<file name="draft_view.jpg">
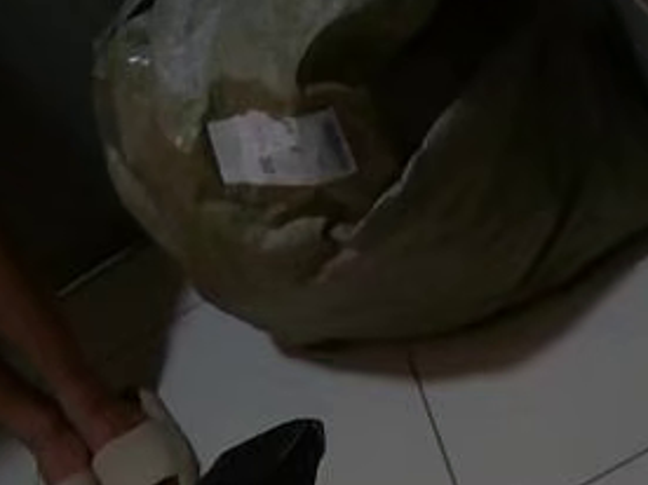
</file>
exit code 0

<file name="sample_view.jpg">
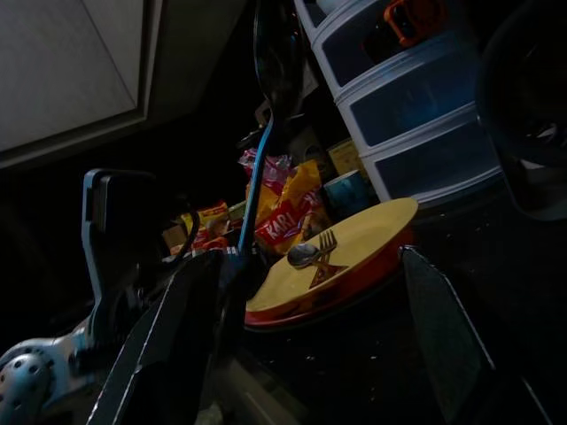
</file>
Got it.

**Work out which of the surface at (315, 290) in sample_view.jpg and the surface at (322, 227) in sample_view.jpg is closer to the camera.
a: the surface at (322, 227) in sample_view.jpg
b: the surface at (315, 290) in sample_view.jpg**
b

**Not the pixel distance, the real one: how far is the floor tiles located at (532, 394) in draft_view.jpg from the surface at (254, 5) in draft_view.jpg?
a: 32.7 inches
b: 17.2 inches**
b

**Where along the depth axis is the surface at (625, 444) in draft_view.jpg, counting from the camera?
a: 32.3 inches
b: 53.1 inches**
a

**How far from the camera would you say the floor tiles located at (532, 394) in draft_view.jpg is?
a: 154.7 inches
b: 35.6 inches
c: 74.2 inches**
b

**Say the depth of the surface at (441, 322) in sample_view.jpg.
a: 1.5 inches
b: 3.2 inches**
b

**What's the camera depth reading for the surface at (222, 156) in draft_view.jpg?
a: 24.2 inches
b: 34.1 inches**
b

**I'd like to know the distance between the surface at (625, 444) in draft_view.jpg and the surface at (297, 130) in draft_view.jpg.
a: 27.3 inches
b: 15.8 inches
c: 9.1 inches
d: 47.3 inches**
b

